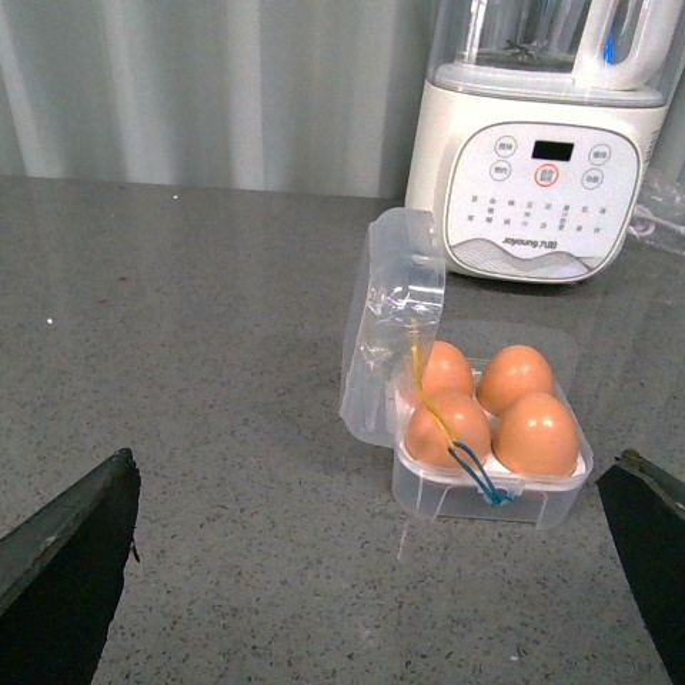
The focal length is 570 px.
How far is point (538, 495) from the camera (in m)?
0.280
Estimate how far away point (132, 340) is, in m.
0.430
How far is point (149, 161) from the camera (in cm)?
74.6
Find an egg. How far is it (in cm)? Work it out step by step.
Location: (537, 441)
Endpoints: (496, 430), (576, 436)
Apparent size = sqrt((576 - 496)^2 + (436 - 430)^2) = 80 px
Real size ≈ 3.7 cm
Distance from the camera = focal length * real size / apparent size = 570 * 3.7 / 80 = 26.4 cm
